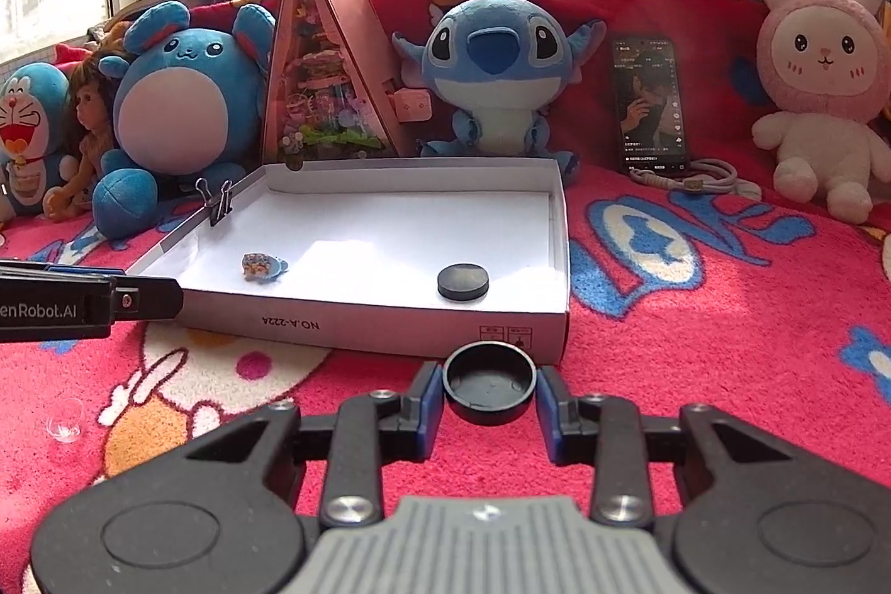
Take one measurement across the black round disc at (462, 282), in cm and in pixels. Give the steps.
Real size ~ 3.3 cm
Edge pixels: (437, 282), (489, 282)
Size in the image = 489 - 437 = 52 px
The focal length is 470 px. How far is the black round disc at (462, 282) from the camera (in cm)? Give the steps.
Depth = focal length * real size / size in the image = 470 * 3.3 / 52 = 29.8 cm
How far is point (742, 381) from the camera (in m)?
0.22
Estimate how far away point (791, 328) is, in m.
0.26
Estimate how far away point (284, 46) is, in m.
0.42
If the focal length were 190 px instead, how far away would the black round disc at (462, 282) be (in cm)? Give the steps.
Depth = focal length * real size / size in the image = 190 * 3.3 / 52 = 12.1 cm
